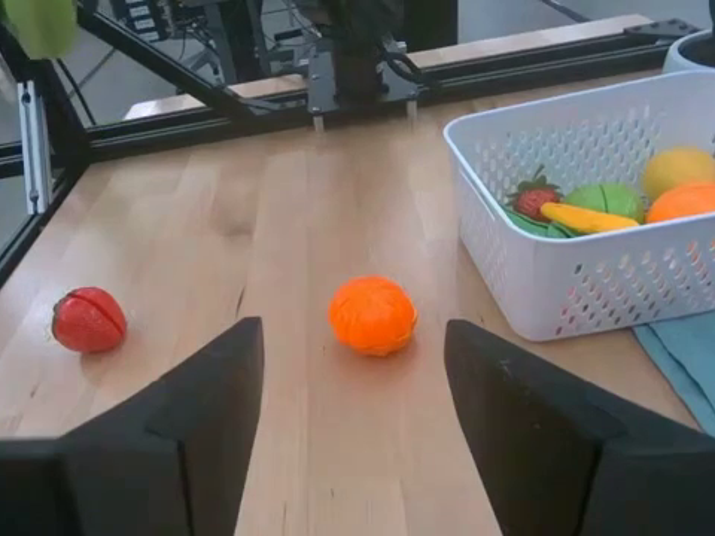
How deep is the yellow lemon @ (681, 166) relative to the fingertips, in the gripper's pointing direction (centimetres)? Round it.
It's 23 centimetres.
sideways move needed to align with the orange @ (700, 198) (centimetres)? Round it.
Something like 22 centimetres to the right.
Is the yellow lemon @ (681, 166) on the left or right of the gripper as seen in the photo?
Looks like right.
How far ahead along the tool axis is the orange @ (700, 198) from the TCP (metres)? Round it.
Around 0.18 metres to go.
